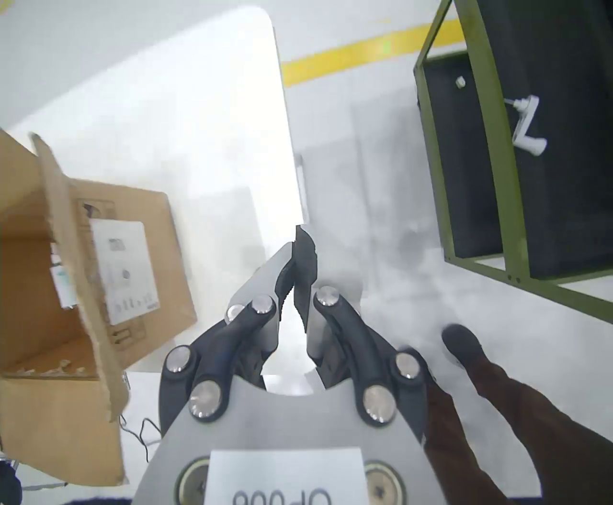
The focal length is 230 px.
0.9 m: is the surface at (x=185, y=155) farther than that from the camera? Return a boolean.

false

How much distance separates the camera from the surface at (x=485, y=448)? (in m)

0.877

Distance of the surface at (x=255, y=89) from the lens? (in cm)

34.2

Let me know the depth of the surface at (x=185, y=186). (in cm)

38.5

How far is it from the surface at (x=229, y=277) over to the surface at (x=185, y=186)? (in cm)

17.0

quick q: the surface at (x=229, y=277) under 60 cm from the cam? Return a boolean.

true

